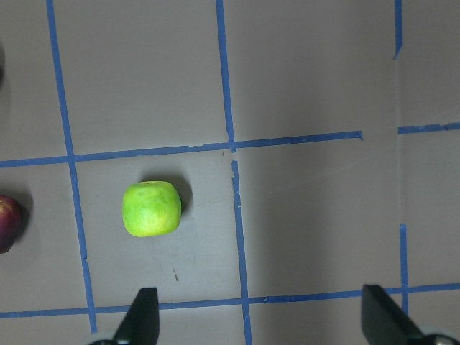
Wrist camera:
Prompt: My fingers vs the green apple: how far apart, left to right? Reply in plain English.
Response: Something like 11.6 centimeters to the left.

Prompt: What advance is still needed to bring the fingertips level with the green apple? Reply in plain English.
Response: Roughly 26.0 centimeters ahead of the tips.

